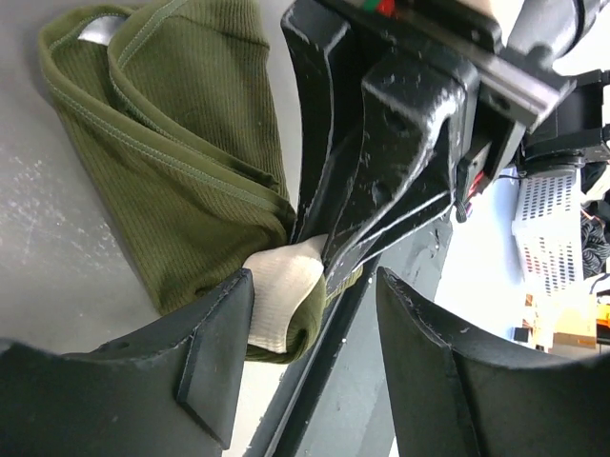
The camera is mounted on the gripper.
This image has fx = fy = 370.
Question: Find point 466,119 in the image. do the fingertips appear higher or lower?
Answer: Lower

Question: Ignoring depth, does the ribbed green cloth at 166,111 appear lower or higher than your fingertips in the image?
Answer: Higher

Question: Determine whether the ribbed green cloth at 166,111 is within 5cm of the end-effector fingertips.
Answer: No

